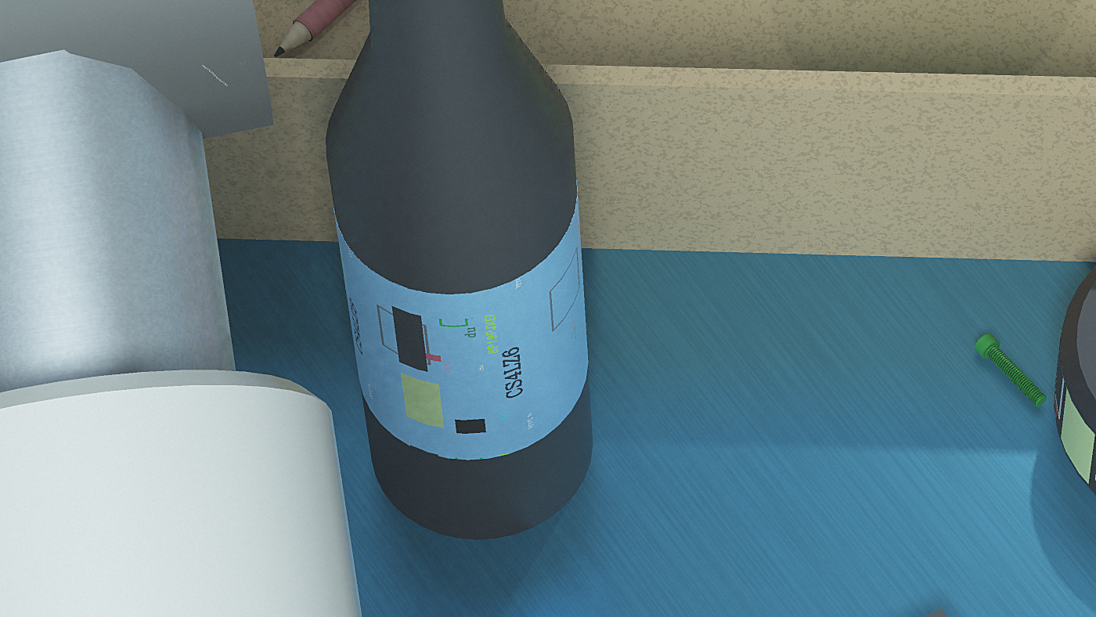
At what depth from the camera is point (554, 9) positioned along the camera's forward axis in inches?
45.54

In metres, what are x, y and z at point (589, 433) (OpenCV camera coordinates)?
(0.011, 0.033, 1.062)

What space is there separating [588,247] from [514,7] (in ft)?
0.283

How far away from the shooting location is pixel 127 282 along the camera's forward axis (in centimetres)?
57.1

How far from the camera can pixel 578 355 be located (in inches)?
40.24

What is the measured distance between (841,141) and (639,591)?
13.1 centimetres

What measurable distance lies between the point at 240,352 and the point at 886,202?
18.1 centimetres

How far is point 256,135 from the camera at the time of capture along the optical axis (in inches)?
42.44

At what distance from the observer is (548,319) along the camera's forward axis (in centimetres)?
99.1

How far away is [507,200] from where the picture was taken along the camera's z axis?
0.944 meters

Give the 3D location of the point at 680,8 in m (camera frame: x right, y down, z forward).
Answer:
(0.038, -0.087, 1.155)

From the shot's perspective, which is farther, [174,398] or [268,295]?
[268,295]

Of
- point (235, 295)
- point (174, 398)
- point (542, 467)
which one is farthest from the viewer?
point (235, 295)

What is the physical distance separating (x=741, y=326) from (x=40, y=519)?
563 millimetres

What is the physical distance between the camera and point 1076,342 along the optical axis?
3.431ft

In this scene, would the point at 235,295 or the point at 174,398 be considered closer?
the point at 174,398

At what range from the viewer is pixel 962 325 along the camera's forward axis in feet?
3.584
